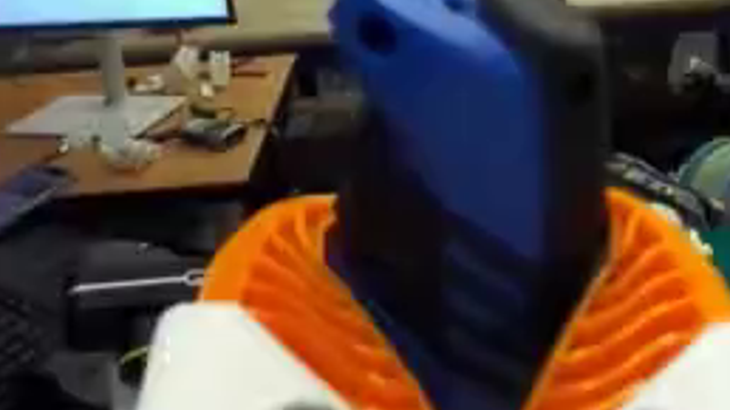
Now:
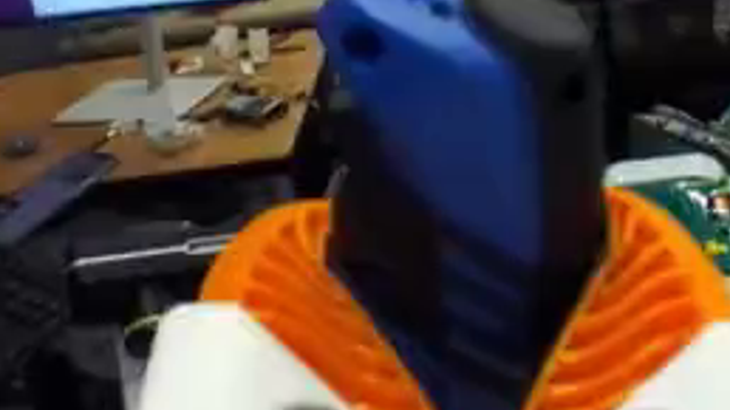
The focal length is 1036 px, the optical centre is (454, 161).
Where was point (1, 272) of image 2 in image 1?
out of view
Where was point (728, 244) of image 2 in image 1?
hidden
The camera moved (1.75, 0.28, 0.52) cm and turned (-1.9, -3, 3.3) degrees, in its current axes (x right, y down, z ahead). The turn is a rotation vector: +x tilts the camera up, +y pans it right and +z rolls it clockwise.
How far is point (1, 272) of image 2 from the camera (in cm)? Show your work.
Match in image 1: out of view, so can't triangulate
Depth ≈ 96.3 cm
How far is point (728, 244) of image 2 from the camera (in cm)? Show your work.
Match in image 1: hidden, so can't triangulate
Depth ≈ 83.7 cm
